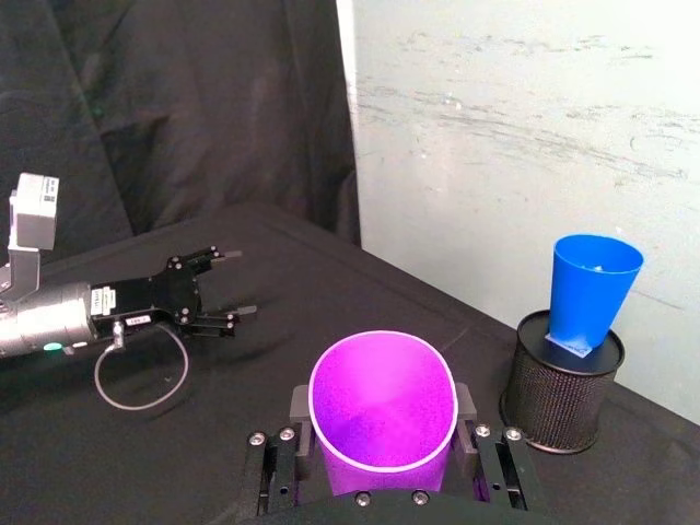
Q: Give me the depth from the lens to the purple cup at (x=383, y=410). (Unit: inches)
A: 6.8 inches
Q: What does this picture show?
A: A gripper holds a purple cup over a black-covered table, with another robot arm on the left and a blue cup on a black mesh cylinder on the right.
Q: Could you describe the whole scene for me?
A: A black cloth covers the work surface, with a dark curtain behind it on the left and a scuffed pale wall on the right. A gripper in the foreground holds a purple cup, and a second robot arm reaches in from the left. On the right, a blue cup stands on top of a black mesh cylinder.
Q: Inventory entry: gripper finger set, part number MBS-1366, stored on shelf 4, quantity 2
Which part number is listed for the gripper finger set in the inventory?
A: The part number listed is MBS-1366.
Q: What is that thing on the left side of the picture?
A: It's a robot arm with a black two-fingered gripper and a silver body.
